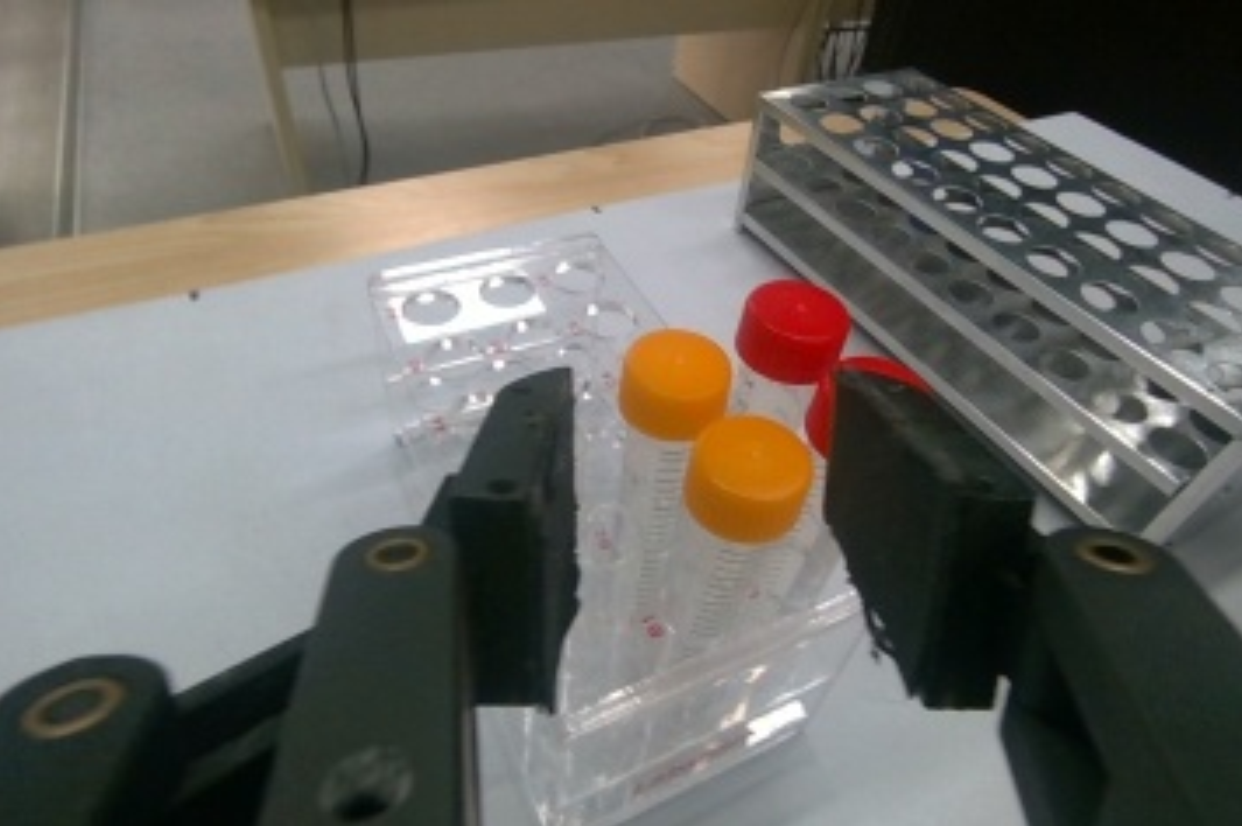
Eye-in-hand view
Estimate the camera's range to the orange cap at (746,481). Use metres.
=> About 0.123 m
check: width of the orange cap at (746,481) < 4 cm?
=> Yes
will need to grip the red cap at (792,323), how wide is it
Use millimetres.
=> About 19 mm
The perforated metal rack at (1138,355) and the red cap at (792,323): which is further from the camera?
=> The perforated metal rack
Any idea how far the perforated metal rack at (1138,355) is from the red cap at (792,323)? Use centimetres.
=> About 16.0 cm
